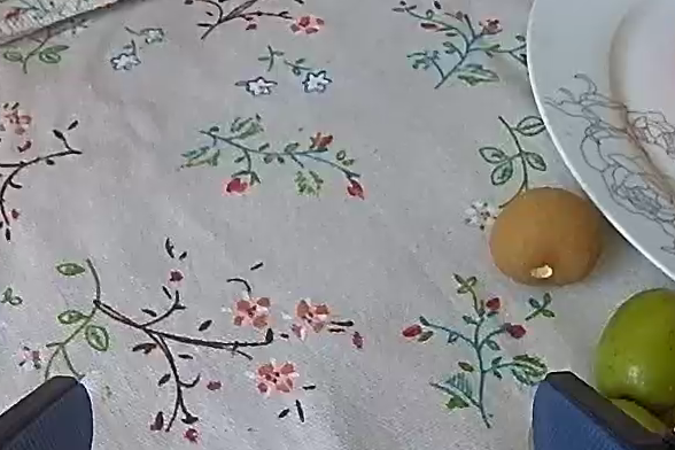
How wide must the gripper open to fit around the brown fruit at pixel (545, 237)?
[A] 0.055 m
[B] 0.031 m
B
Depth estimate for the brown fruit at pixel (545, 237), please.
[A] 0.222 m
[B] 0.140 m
A
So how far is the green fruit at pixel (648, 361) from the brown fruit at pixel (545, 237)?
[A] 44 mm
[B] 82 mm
A
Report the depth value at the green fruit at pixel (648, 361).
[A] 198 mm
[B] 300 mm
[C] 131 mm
A
